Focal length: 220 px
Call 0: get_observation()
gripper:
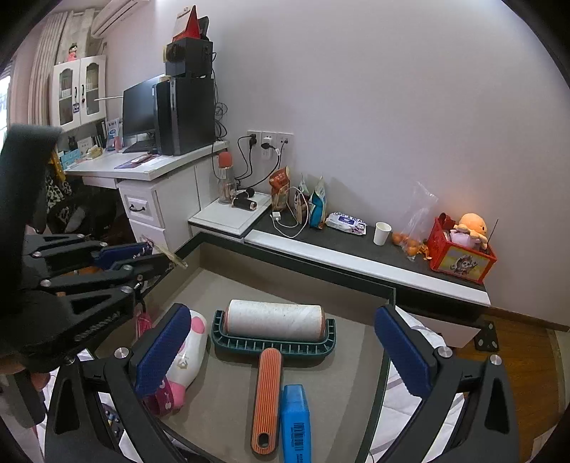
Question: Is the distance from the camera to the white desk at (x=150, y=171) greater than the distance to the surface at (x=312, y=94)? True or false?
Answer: false

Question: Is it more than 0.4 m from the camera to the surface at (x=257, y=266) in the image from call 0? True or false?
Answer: false

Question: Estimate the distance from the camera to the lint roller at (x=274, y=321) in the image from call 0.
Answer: approx. 0.21 m

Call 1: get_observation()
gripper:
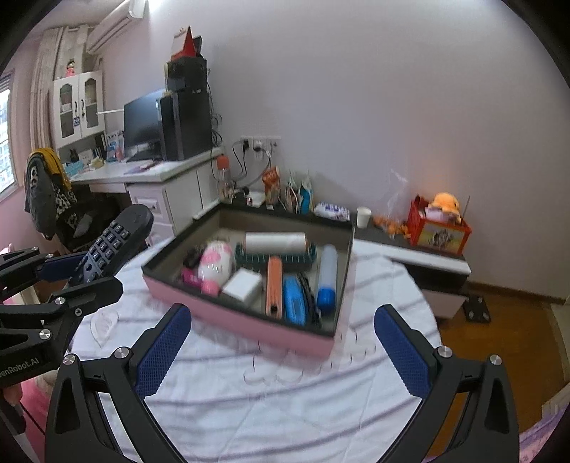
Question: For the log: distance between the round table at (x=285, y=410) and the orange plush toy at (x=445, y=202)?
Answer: approx. 1.09 m

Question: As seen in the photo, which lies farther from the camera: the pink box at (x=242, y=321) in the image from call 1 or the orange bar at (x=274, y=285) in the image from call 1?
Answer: the orange bar

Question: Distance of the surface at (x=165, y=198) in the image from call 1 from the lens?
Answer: approx. 0.89 m

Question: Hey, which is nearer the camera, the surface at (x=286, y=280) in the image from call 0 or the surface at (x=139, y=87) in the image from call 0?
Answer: the surface at (x=286, y=280) in the image from call 0

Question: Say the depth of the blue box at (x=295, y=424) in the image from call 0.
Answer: approx. 0.14 m

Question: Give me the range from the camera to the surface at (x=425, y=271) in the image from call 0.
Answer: approx. 0.77 m

